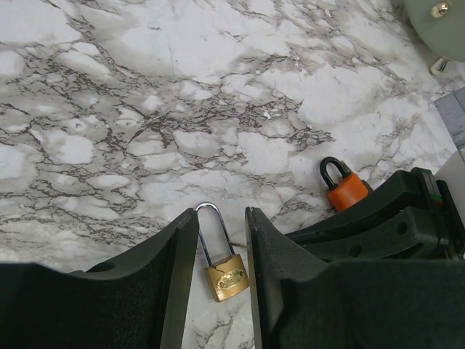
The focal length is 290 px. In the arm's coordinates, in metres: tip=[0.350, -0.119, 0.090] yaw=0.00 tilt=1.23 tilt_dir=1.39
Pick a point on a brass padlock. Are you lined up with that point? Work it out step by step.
Brass padlock: pixel (228, 279)
Where the gripper would land if lowered straight down: (179, 231)
Error right in the picture ≈ 0.036 m
Error up in the picture ≈ -0.035 m
Picture right, in the arm's axes = (cos(yaw), sin(yaw)) = (cos(0.00), sin(0.00)) = (1.000, 0.000)
Picture up, in the arm's axes = (-sin(yaw), cos(yaw)) = (0.000, 1.000)
Move = error right · picture right + error up · picture up = 0.036 · (1.000, 0.000) + (-0.035) · (0.000, 1.000) = (0.036, -0.035) m
Goal = tip + move = (0.350, -0.119) + (0.036, -0.035) = (0.386, -0.154) m
Length of the move = √(0.036² + (-0.035)²) = 0.050 m
Lined up (within 0.02 m)? 0.050 ≥ 0.02, so no
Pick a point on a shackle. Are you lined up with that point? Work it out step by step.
Shackle: pixel (205, 203)
Where the gripper would land if lowered straight down: (179, 231)
Error right in the picture ≈ 0.020 m
Error up in the picture ≈ 0.022 m
Picture right, in the arm's axes = (cos(yaw), sin(yaw)) = (cos(0.00), sin(0.00)) = (1.000, 0.000)
Picture up, in the arm's axes = (-sin(yaw), cos(yaw)) = (0.000, 1.000)
Move = error right · picture right + error up · picture up = 0.020 · (1.000, 0.000) + 0.022 · (0.000, 1.000) = (0.020, 0.022) m
Goal = tip + move = (0.350, -0.119) + (0.020, 0.022) = (0.370, -0.097) m
Length of the move = √(0.020² + 0.022²) = 0.030 m
Lined up (within 0.02 m)? 0.030 ≥ 0.02, so no
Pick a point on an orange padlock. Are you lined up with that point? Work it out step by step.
Orange padlock: pixel (344, 194)
Where the gripper would land if lowered straight down: (179, 231)
Error right in the picture ≈ 0.160 m
Error up in the picture ≈ 0.042 m
Picture right, in the arm's axes = (cos(yaw), sin(yaw)) = (cos(0.00), sin(0.00)) = (1.000, 0.000)
Picture up, in the arm's axes = (-sin(yaw), cos(yaw)) = (0.000, 1.000)
Move = error right · picture right + error up · picture up = 0.160 · (1.000, 0.000) + 0.042 · (0.000, 1.000) = (0.160, 0.042) m
Goal = tip + move = (0.350, -0.119) + (0.160, 0.042) = (0.510, -0.077) m
Length of the move = √(0.160² + 0.042²) = 0.165 m
Lined up (within 0.02 m)? 0.165 ≥ 0.02, so no
